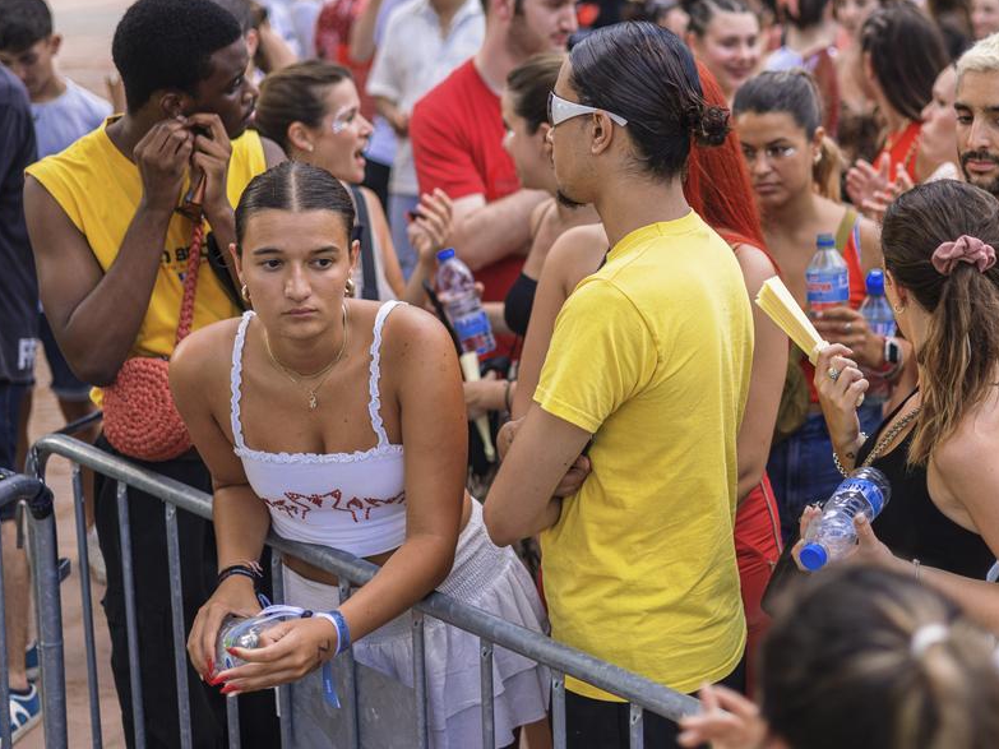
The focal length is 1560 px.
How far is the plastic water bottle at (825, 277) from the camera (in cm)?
435.2
